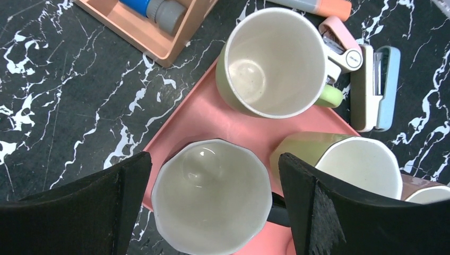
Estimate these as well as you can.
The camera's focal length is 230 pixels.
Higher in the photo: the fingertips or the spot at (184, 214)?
the fingertips
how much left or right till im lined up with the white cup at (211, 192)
left 6mm
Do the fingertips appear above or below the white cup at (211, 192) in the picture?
above
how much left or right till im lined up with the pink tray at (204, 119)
left 15mm
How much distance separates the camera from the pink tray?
about 264mm
